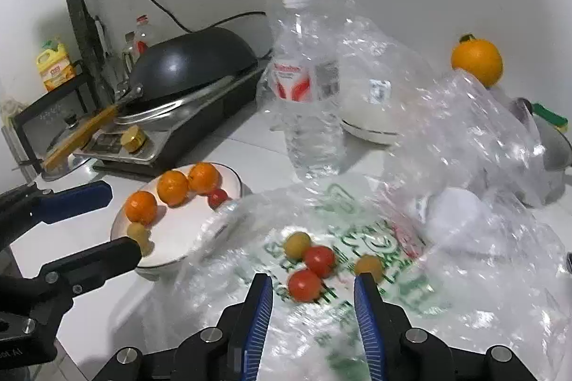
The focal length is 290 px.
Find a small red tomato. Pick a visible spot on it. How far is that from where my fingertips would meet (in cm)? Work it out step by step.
Where the fingertips would meet: at (314, 284), depth: about 12.9 cm
Small red tomato: at (320, 258), depth: about 24.5 cm
Ahead = object depth - fingertip depth = 24.5 - 12.9 = 11.6 cm
Right of the fingertips: about 0.6 cm
Down from the fingertips: about 1.0 cm
Straight-line distance = sqrt(ahead^2 + right^2 + down^2) = sqrt(11.6^2 + 0.6^2 + 1.0^2) = 11.7 cm
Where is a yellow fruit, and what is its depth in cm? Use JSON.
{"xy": [479, 57], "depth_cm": 37.0}
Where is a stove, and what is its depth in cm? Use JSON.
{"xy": [179, 123], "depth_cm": 38.2}
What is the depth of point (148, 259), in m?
0.28
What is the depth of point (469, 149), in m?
0.21
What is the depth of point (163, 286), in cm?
26.1
